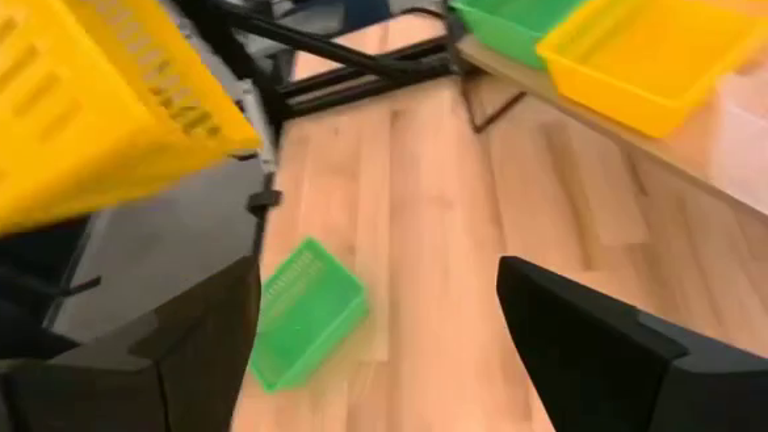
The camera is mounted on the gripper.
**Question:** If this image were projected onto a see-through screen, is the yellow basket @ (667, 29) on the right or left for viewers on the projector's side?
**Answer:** right

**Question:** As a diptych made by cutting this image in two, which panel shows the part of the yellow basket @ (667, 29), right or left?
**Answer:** right

